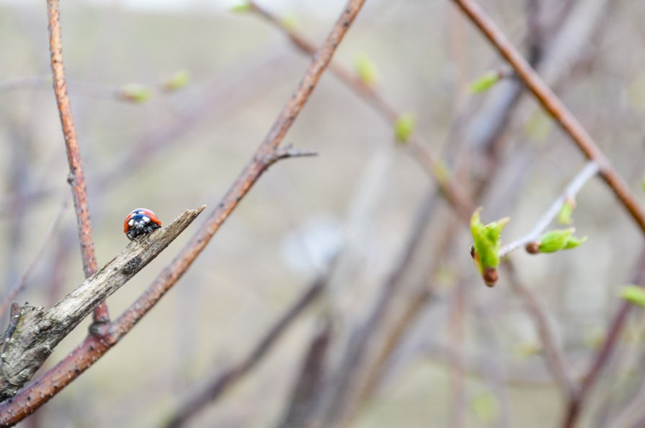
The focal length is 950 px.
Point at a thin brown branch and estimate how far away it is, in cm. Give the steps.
Position in the image: (246, 364)
Edge pixels: (166, 427), (326, 281)
Size in pixels = √((326 - 166)² + (427 - 281)²) = 217 px
Physical size ≈ 6.3 cm
Depth = focal length × physical size / size in pixels = 950 × 6.3 / 217 = 27.6 cm
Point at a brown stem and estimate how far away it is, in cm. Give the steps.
Position in the image: (544, 332)
Edge pixels: (508, 260), (571, 394)
Size in pixels = √((571 - 508)² + (394 - 260)²) = 148 px
Physical size ≈ 3.4 cm
Depth = focal length × physical size / size in pixels = 950 × 3.4 / 148 = 21.8 cm
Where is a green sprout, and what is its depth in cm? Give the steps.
Position in the image: (486, 245)
Edge pixels: (481, 208), (489, 285)
Size in pixels = √((489 - 481)² + (285 - 208)²) = 77 px
Physical size ≈ 1.1 cm
Depth = focal length × physical size / size in pixels = 950 × 1.1 / 77 = 13.6 cm
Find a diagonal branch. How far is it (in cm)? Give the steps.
Position in the image: (553, 208)
Edge pixels: (501, 257), (597, 164)
Size in pixels = √((597 - 501)² + (257 - 164)²) = 134 px
Physical size ≈ 2.2 cm
Depth = focal length × physical size / size in pixels = 950 × 2.2 / 134 = 15.6 cm
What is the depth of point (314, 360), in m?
0.26
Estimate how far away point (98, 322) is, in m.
0.14
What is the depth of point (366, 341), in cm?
27.4
